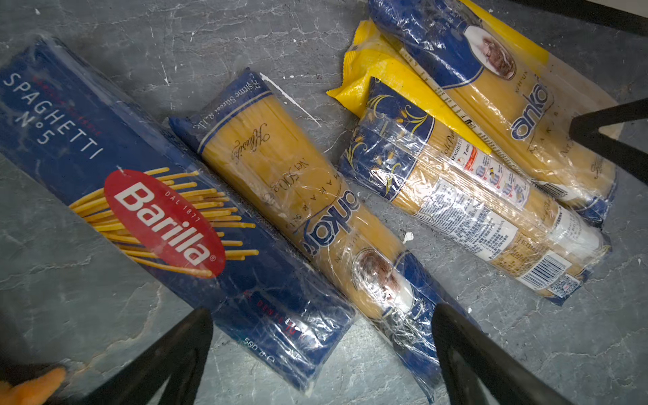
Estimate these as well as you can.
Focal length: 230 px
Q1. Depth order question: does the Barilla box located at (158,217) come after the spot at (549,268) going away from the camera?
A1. no

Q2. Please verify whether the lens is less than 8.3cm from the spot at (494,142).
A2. no

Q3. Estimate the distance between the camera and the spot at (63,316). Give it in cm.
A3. Estimated at 15.4cm.

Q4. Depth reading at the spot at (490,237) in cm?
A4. Looks like 20.3cm.

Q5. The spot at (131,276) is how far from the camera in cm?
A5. Roughly 16.5cm.

